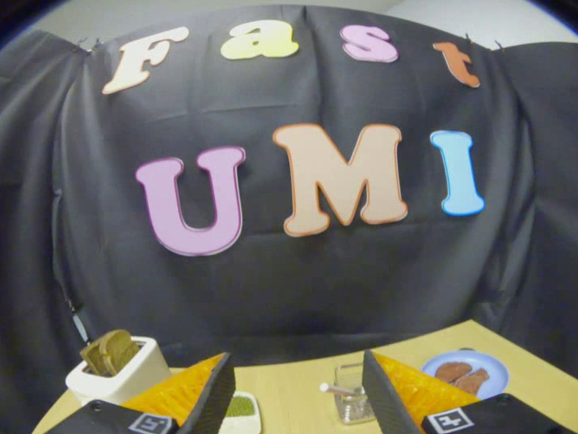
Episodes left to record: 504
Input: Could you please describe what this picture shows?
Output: Two gripper fingers with orange inner pads reach over a light wooden table holding bread in a white holder, a dish of something green, a clear glass container and a blue plate of brown food, in front of a dark curtain with large colourful letters.
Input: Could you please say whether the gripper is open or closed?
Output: It is open.
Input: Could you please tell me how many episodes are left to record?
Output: 504 episodes
Input: I wonder if the point at [428, 341] is further away from the camera than the white toaster at [145, 370].
Output: Yes.
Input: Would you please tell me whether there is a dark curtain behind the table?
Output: Yes, there is.
